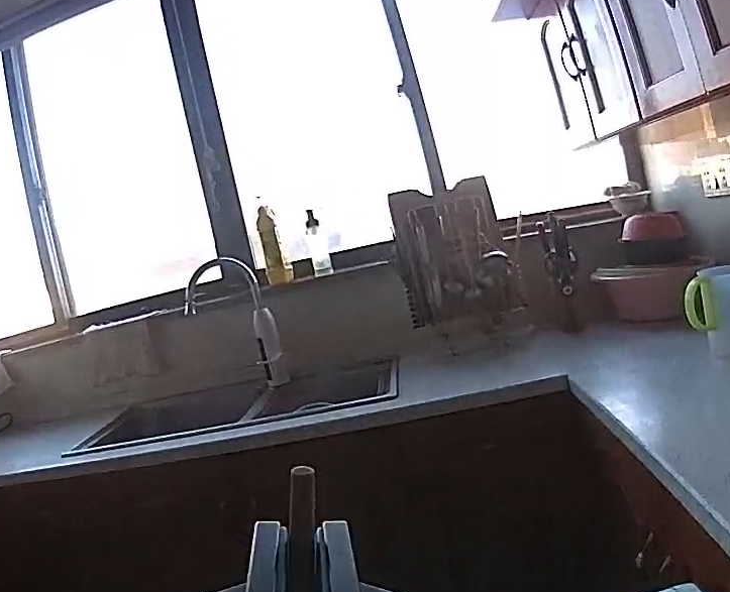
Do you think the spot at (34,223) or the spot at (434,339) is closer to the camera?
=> The spot at (434,339)
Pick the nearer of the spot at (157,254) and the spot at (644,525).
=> The spot at (644,525)
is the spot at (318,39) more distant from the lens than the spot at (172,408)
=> Yes
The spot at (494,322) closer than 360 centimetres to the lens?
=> Yes
